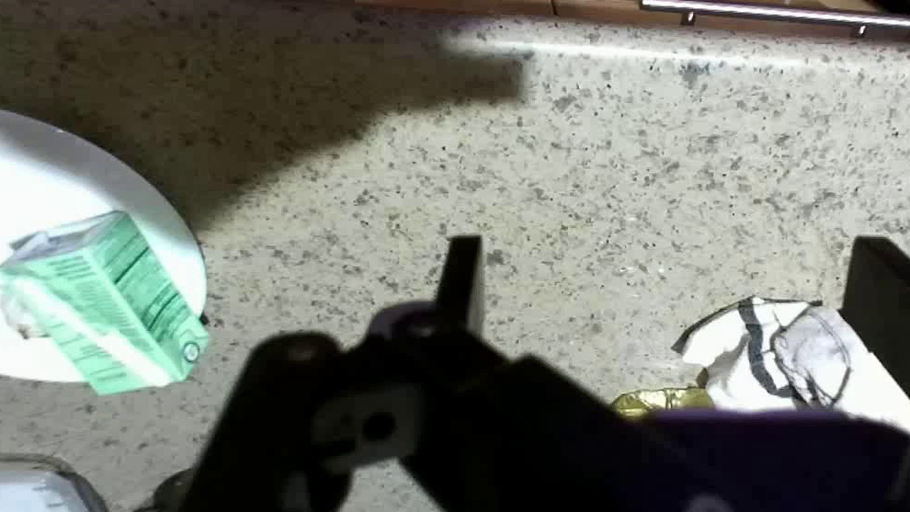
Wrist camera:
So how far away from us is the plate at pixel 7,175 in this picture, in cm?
39.8 centimetres
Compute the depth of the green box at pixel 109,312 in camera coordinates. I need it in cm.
40.1 centimetres
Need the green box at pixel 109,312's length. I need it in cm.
11.6 centimetres
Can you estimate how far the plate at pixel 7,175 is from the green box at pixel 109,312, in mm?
101 millimetres
